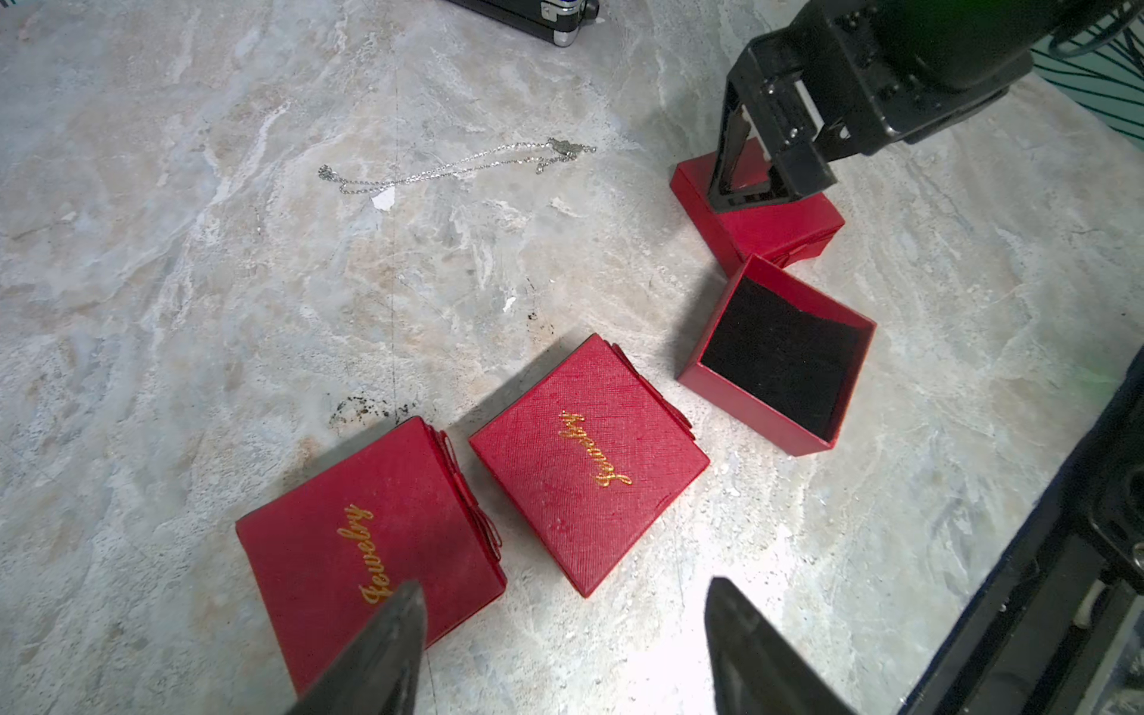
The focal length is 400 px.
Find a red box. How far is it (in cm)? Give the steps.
Pixel: (590, 453)
Opposite edges: (526, 519), (666, 401)
Apparent size = √((666 − 526)² + (519 − 401)²) = 183 px
Actual size ≈ 8.7 cm
Distance = focal length × actual size / apparent size = 400 × 8.7 / 183 = 19.0 cm
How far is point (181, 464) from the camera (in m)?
0.209
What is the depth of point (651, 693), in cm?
19.3
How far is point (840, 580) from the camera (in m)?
0.216
